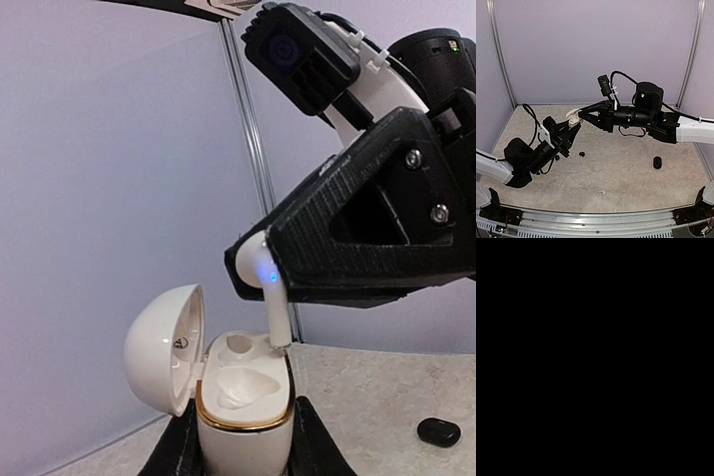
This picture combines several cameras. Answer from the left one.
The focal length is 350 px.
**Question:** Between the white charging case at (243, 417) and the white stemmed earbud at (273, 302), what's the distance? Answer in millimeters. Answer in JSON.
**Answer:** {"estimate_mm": 31}

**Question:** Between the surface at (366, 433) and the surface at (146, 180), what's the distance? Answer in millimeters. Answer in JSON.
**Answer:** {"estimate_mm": 622}

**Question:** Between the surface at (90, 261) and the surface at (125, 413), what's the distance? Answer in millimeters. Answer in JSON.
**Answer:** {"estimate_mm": 308}

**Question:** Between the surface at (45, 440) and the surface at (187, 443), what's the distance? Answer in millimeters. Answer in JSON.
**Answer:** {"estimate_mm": 633}

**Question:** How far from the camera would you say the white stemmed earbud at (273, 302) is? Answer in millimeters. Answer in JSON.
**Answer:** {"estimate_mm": 87}

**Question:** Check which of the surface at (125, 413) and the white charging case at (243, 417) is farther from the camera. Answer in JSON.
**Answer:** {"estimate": "surface at (125, 413)"}

